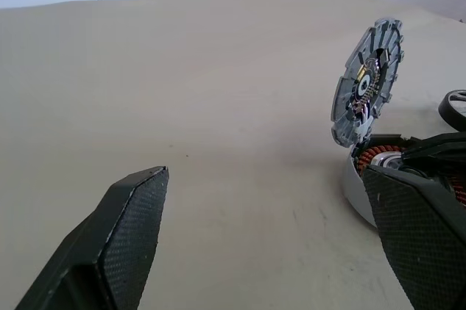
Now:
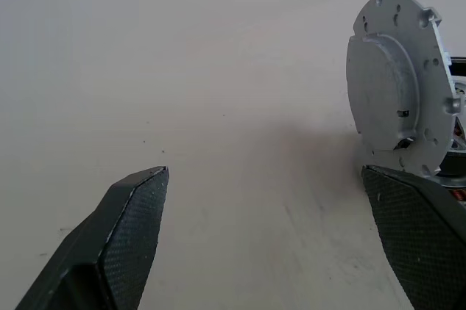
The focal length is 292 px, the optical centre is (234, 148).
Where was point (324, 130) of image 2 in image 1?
[331, 150]
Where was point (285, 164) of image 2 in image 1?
[294, 177]
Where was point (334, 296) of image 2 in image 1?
[331, 292]
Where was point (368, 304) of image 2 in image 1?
[360, 302]
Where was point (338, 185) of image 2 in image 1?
[340, 199]
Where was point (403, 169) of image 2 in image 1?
hidden
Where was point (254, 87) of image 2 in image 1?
[270, 107]
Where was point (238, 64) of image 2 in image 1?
[257, 85]
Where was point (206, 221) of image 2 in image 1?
[222, 219]
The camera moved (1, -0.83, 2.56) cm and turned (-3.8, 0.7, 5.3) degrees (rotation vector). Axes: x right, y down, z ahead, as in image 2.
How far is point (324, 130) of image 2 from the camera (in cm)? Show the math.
In image 1: (331, 150)
Lens distortion: small
Corrected for the turn = (331, 150) rotated by (3.8, -0.7, -5.3) degrees = (326, 122)
Shift in y = 122 - 130 = -8 px, too small to triangulate
Depth by eye ≈ 23.2 cm
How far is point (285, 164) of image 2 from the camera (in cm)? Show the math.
In image 1: (294, 177)
Lens distortion: small
Corrected for the turn = (294, 177) rotated by (3.8, -0.7, -5.3) degrees = (292, 152)
Shift in y = 152 - 164 = -12 px
Pixels from centre = 152 - 148 = 4 px
Depth = (focal length · move down - pixels from centre · move ahead) / shift = (292 · (-0.83) - 4 · 2.56) / (-12) = (-242.36 - 10.24) / (-12) = -252.6 / (-12) = 21.1 cm
